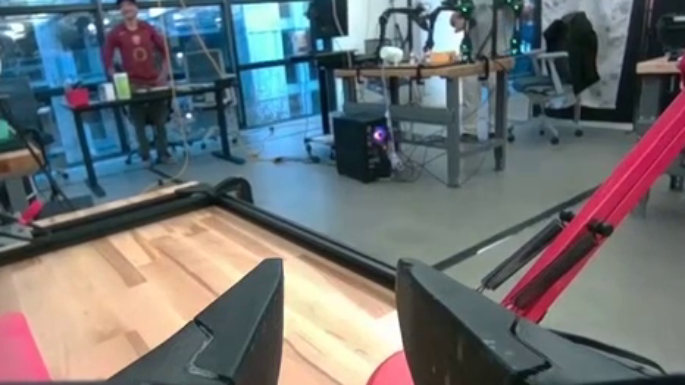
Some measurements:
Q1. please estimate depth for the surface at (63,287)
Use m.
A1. 0.560m.

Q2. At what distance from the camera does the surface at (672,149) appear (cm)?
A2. 31.1cm.

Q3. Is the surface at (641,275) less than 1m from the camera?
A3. No.

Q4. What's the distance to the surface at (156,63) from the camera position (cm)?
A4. 390.3cm.

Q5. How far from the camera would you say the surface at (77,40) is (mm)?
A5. 3990mm.

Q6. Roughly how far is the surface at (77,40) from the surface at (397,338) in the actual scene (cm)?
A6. 451.7cm.

